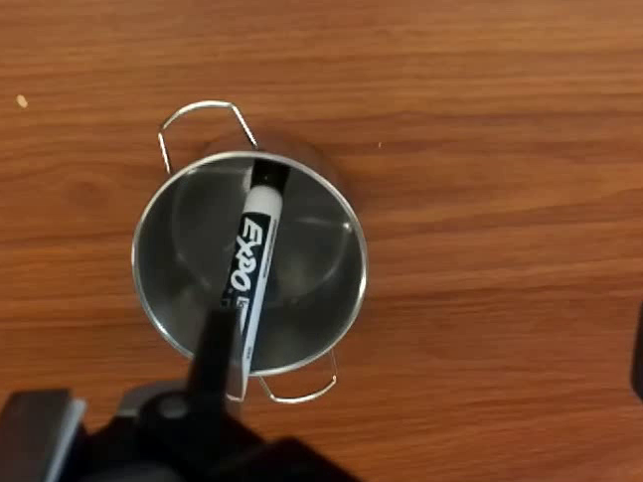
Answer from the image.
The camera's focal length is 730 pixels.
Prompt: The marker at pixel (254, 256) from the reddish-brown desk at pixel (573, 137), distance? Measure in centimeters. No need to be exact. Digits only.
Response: 16

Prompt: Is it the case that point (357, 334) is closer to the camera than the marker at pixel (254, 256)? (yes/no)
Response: No

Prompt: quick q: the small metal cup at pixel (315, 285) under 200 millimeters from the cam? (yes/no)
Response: No

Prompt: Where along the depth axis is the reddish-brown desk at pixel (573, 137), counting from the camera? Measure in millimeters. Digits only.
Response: 345

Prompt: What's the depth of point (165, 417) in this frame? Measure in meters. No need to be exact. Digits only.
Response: 0.11

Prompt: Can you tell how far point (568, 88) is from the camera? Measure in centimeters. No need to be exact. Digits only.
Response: 34

